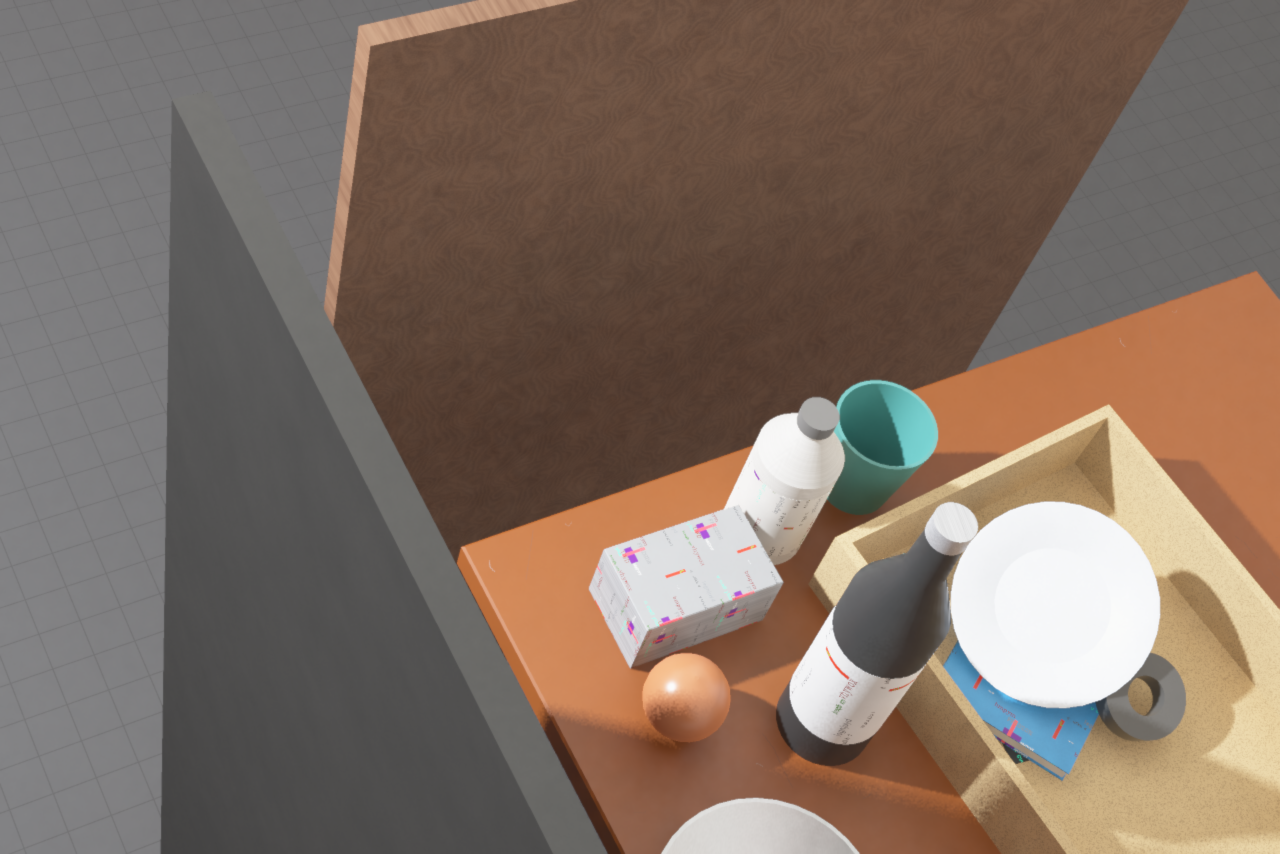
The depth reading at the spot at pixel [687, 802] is 142 centimetres.
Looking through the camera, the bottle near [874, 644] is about 131 centimetres away.
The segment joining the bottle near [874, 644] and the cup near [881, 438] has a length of 33 centimetres.
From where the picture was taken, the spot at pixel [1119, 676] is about 150 centimetres away.
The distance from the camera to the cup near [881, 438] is 161 centimetres.
